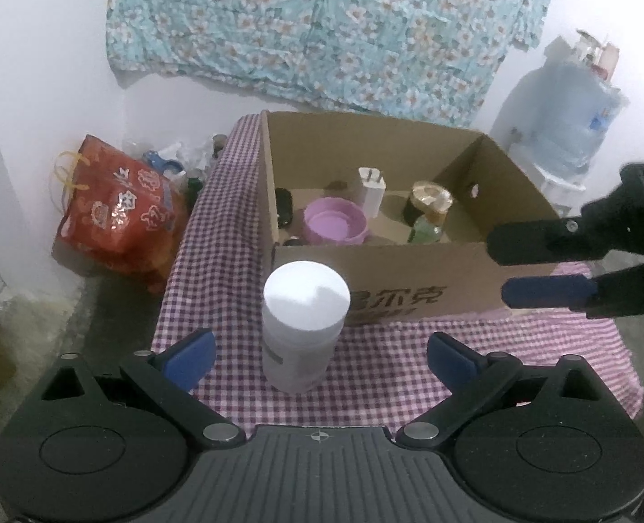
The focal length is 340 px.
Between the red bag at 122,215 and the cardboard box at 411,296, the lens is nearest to the cardboard box.
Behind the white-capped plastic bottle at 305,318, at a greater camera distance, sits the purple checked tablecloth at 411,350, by 11 cm.
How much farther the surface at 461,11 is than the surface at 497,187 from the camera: 34 cm.
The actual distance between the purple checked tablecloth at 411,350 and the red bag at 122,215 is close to 63 cm.
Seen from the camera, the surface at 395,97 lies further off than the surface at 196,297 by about 66 cm.
